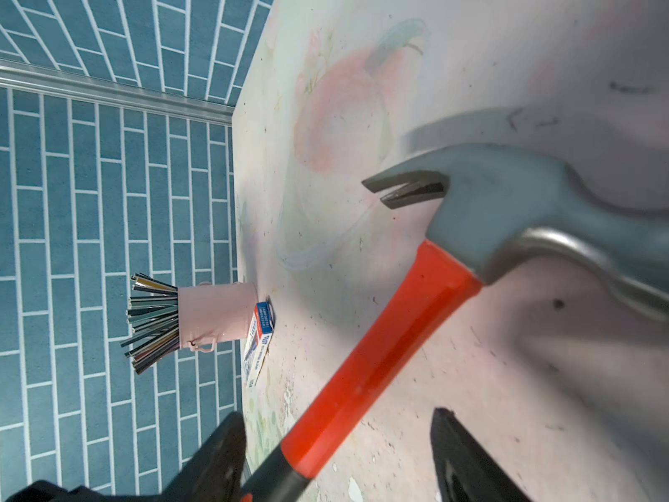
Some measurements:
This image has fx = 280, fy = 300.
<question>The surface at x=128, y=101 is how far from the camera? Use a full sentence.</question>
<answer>The distance from the camera to the surface at x=128, y=101 is 58.2 centimeters.</answer>
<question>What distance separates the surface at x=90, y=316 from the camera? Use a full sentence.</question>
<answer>Along the camera's viewing axis, the surface at x=90, y=316 is 55.0 centimeters out.</answer>
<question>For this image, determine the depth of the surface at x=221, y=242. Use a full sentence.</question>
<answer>As far as I can tell, the surface at x=221, y=242 is 67.4 centimeters from the camera.</answer>
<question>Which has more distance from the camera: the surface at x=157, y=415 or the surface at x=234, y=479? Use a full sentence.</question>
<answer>Comparing the surface at x=157, y=415 and the surface at x=234, y=479, the more distant object is the surface at x=157, y=415.</answer>
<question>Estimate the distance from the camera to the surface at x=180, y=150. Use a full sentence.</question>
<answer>The estimated depth of the surface at x=180, y=150 from the camera is 63.9 centimeters.</answer>
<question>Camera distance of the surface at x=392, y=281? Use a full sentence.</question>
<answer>The camera is separated from the surface at x=392, y=281 by 16.3 centimeters.</answer>
